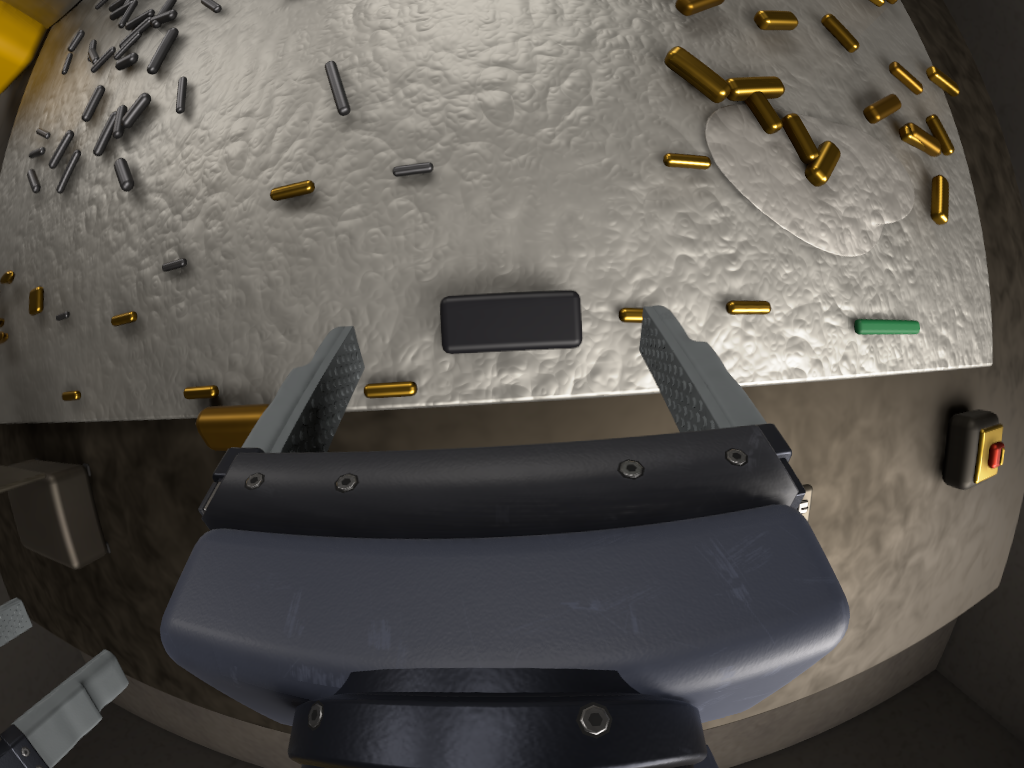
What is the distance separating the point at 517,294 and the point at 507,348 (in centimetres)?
4.6

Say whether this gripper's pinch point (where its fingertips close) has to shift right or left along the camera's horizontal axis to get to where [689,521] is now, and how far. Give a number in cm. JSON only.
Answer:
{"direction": "right", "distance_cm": 3.3}

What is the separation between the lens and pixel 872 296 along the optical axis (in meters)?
0.379

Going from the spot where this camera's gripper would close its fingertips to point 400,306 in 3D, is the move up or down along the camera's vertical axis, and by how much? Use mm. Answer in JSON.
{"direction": "up", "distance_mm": 54}

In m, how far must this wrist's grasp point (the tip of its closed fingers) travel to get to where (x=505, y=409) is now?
0.248

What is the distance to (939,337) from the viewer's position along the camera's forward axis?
381mm

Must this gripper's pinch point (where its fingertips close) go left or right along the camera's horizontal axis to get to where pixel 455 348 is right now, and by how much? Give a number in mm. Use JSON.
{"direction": "left", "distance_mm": 42}

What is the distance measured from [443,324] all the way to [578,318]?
0.113 metres

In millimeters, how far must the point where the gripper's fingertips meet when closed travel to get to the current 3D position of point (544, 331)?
194

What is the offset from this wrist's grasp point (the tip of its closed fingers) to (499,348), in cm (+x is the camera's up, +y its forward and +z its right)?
(1.1, 19.3, -0.5)

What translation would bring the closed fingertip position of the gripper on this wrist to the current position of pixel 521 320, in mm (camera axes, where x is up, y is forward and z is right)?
(34, 189, 13)

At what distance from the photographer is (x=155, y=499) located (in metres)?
0.422

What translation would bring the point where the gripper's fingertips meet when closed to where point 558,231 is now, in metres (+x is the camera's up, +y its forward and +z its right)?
(0.123, 0.217, 0.048)

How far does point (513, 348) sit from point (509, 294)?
4.5 centimetres

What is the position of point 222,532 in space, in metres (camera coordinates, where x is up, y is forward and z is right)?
(-0.027, 0.062, -0.052)

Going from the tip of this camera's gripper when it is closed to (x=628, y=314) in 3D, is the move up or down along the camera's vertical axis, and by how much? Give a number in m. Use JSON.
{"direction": "up", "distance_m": 0.044}

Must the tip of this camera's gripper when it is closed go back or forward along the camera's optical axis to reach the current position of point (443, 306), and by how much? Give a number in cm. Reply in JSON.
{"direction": "forward", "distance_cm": 18.9}

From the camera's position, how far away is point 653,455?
0.242 feet

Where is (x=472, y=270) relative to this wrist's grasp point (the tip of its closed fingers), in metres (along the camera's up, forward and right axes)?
(0.086, 0.220, -0.031)

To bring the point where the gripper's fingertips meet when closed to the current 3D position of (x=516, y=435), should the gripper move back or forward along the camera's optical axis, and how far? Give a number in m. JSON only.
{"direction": "forward", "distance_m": 0.247}
